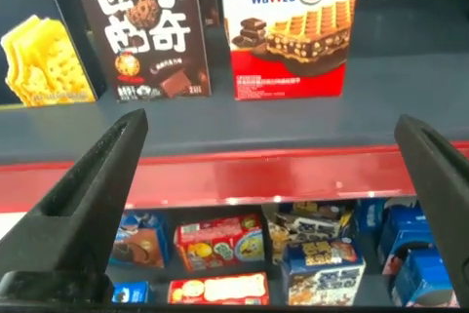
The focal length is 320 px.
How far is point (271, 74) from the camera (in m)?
0.277
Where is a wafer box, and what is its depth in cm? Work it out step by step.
Pixel: (290, 25)
Endpoints: (225, 31), (351, 31)
Span in pixels = 351 - 225 = 126 px
Actual span: about 10.0 cm
Distance from the camera = focal length * actual span / span in pixels = 320 * 10.0 / 126 = 25.4 cm
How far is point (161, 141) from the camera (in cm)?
25.2
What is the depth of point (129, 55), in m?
0.273
